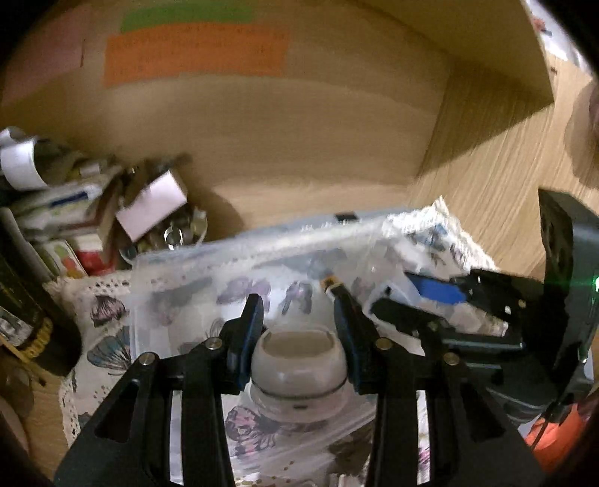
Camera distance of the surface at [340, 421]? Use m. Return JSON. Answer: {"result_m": 0.145}
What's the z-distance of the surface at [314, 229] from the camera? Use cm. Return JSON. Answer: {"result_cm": 30.6}
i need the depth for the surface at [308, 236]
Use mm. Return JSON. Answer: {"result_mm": 303}
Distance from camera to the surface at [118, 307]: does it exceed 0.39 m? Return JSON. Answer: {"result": false}
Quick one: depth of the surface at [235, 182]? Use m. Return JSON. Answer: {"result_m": 0.288}
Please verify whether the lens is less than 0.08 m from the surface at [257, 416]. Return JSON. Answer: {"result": false}
